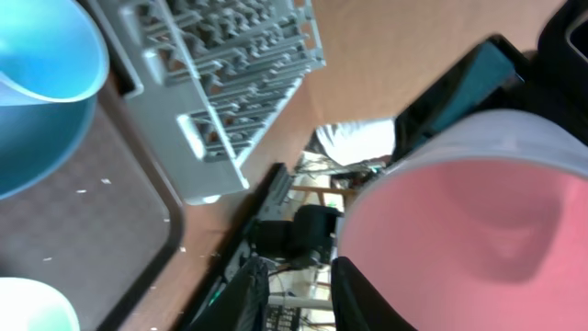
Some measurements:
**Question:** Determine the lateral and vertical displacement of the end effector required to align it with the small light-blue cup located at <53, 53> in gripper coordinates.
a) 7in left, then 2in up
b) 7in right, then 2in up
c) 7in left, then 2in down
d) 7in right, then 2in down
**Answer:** a

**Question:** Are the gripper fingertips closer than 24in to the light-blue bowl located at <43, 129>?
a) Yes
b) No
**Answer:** a

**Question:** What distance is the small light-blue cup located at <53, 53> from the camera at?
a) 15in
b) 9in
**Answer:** b

